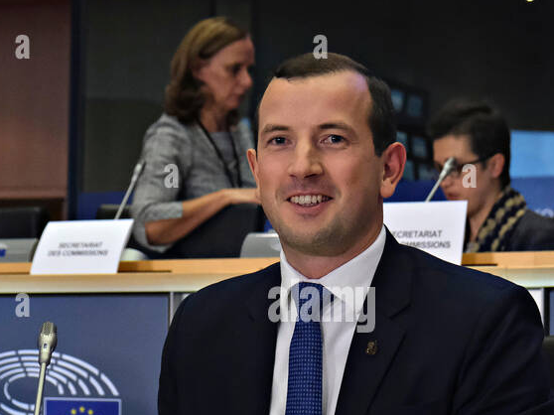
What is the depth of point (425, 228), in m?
2.916
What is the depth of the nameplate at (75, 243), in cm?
323.4
